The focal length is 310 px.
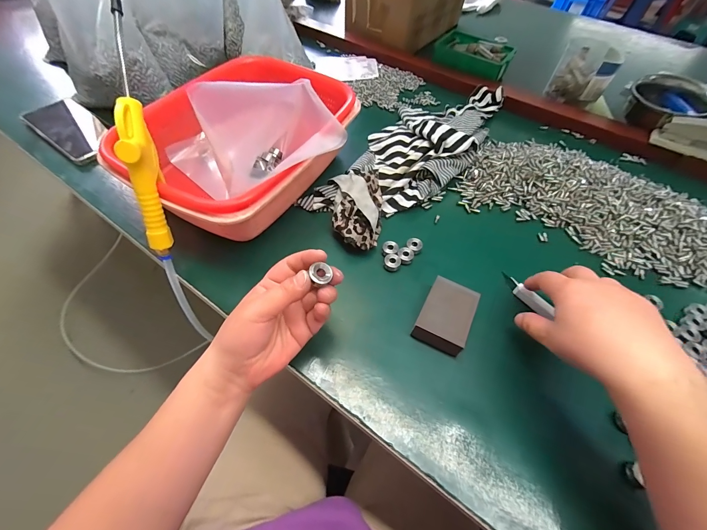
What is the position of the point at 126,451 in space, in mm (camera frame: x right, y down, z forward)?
(-184, 151, 253)

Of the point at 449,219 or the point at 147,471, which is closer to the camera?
the point at 147,471

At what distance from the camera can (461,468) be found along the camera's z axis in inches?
10.36

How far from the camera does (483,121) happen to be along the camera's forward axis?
0.54 metres

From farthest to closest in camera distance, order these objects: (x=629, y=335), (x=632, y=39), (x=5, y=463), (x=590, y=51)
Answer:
(x=5, y=463) → (x=632, y=39) → (x=590, y=51) → (x=629, y=335)

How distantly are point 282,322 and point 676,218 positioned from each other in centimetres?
52.7

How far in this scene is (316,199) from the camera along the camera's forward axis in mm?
420

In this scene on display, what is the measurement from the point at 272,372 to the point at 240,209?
0.532ft

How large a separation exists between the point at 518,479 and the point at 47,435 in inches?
70.83

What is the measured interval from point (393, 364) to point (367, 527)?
22.8cm

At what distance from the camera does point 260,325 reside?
0.806 ft

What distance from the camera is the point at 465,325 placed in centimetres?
31.0

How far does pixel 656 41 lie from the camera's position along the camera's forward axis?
0.79 meters

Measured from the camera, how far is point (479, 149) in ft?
1.66

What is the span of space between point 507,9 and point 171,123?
1011mm

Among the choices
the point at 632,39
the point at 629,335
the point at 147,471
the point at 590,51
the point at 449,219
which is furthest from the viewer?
the point at 632,39

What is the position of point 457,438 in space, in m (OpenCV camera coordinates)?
(0.092, 0.153, 0.274)

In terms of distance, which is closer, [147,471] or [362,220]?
[147,471]

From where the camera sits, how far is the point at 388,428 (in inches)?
10.85

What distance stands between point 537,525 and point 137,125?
47.4 cm

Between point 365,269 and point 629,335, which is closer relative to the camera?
point 629,335

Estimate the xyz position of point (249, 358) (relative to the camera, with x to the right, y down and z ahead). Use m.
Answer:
(-0.083, 0.075, 0.249)

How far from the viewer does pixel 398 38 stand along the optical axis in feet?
2.19
